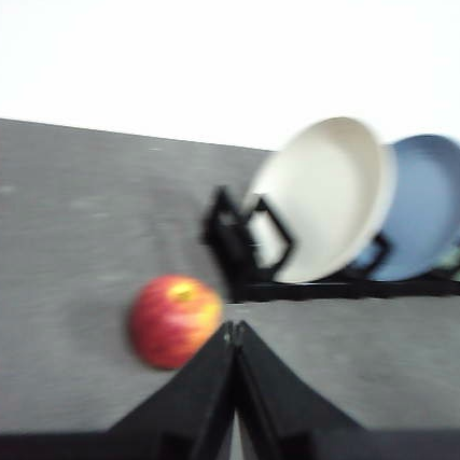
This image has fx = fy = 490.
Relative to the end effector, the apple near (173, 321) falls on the left.
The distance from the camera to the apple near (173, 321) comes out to 393 mm.
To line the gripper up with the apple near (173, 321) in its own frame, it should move 48 mm left and 129 mm down.
